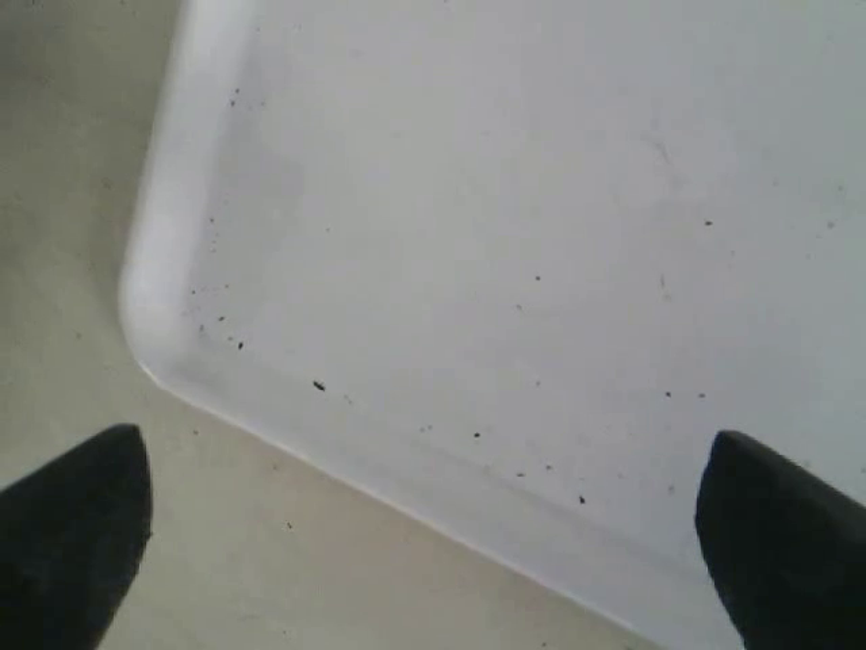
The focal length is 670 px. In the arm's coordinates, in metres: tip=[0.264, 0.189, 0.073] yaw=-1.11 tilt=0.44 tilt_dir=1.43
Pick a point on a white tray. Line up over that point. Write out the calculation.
White tray: at (551, 237)
Spot straight below the gripper: (519, 384)
Gap right in the picture ≈ 0.007 m
Gap up in the picture ≈ 0.042 m
Picture right, in the arm's axes = (cos(yaw), sin(yaw)) = (cos(-1.11), sin(-1.11)) = (0.445, -0.896)
Picture up, in the arm's axes = (-sin(yaw), cos(yaw)) = (0.896, 0.445)
Move = gap right × picture right + gap up × picture up = 0.007 × (0.445, -0.896) + 0.042 × (0.896, 0.445) = (0.041, 0.012) m
Target = tip + move = (0.264, 0.189) + (0.041, 0.012) = (0.305, 0.201) m
Distance to move = √(0.041² + 0.012²) = 0.043 m
Lined up already (within 0.02 m)? 0.043 ≥ 0.02, so no
